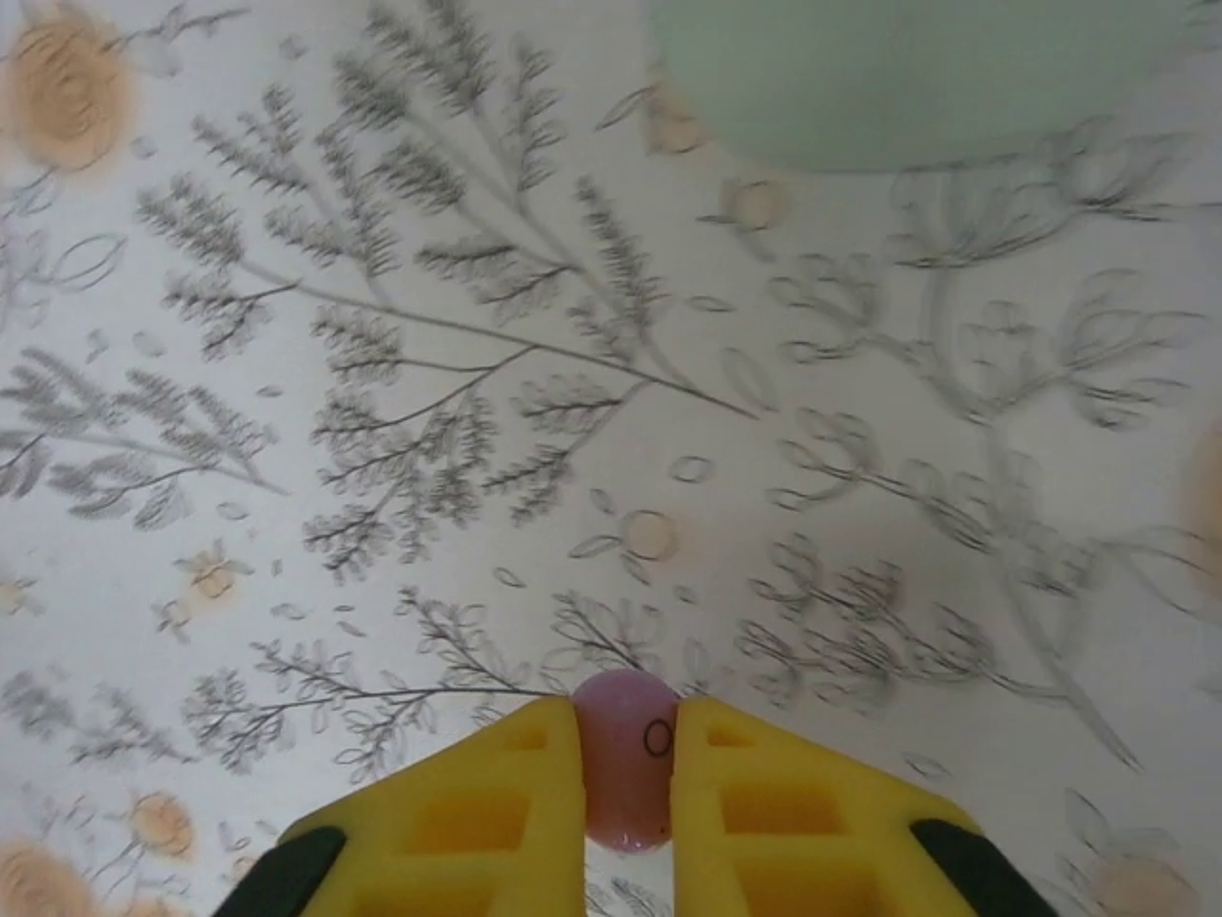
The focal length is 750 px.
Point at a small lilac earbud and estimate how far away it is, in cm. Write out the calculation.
Position in the image: (631, 767)
Edge pixels: (625, 669), (625, 851)
Size in the image = 851 - 669 = 182 px
Physical size ~ 2.1 cm
Distance from the camera = focal length * physical size / size in the image = 750 * 2.1 / 182 = 8.7 cm
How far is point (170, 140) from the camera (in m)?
0.137
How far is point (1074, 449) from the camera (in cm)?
10.5
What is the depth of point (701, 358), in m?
0.117
